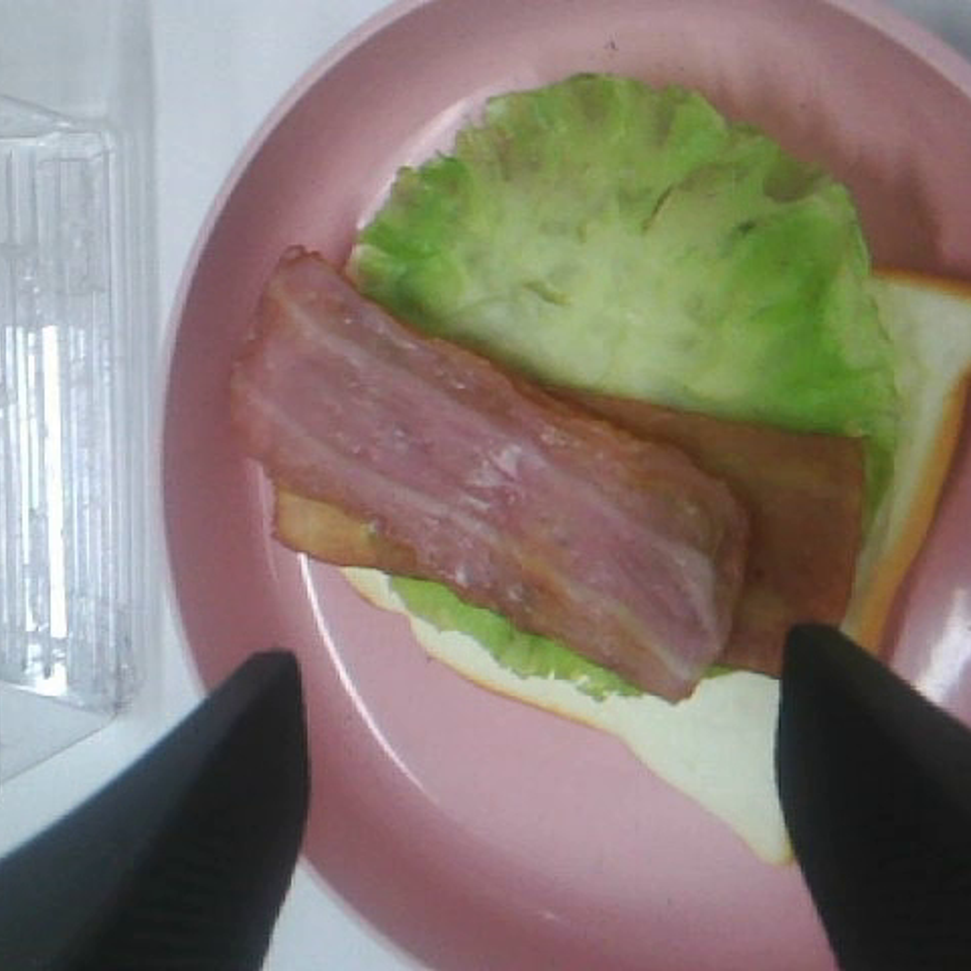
1. Planning a pinch grasp on the bacon strip near column 577, row 526: how wide is it? Roughly is fine.
4cm
2. How far away does the bacon strip near column 577, row 526 sit from the point where this was shot? Roughly is fine.
18cm
